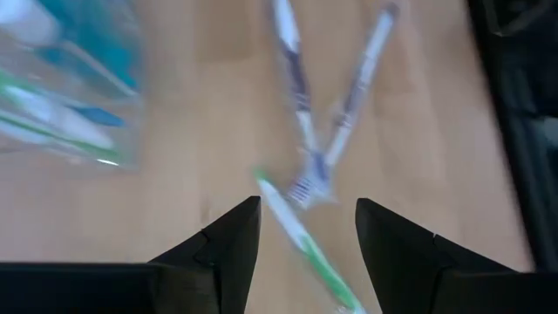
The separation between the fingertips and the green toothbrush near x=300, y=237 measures 4.2 in.
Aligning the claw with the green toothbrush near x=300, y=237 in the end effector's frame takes 0.1 in to the right and 2.8 in down.
